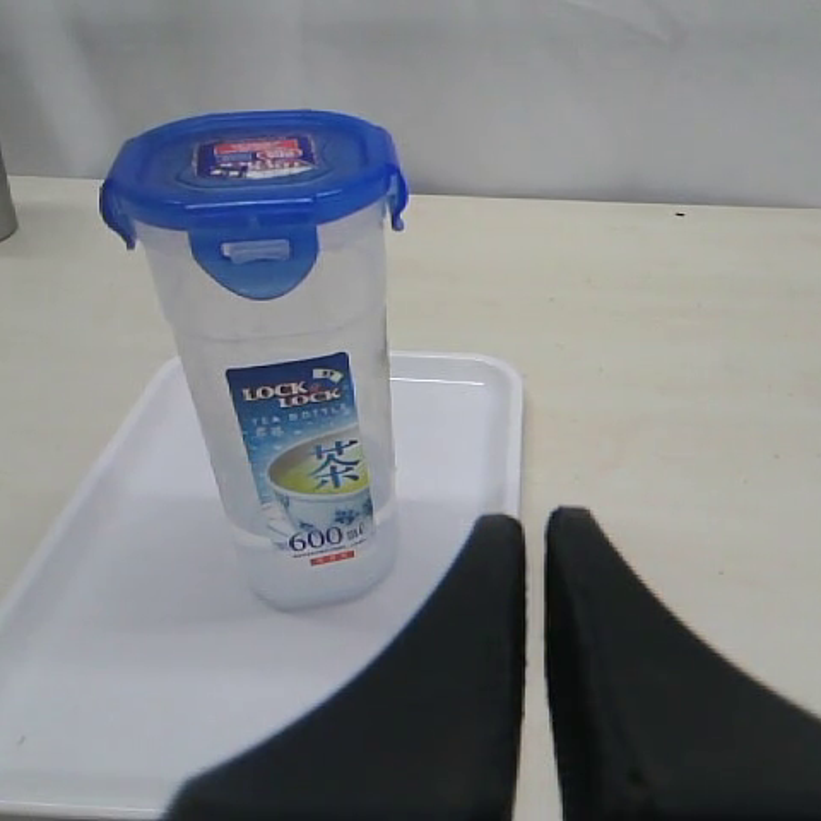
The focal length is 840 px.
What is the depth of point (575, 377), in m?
0.476
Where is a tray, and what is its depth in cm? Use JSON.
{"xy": [129, 666], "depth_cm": 31.6}
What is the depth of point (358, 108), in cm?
66.1
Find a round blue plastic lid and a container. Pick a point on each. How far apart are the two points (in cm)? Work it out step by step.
Round blue plastic lid: at (253, 170), depth: about 24.8 cm
Container: at (253, 209), depth: about 22.7 cm
Gap in the image plane: about 1.7 cm
Depth gap = 24.8 - 22.7 = 2.1 cm
Straight-line distance = sqrt(gap in the image plane^2 + depth gap^2) = sqrt(1.7^2 + 2.1^2) = 2.7 cm
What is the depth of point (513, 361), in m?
0.488
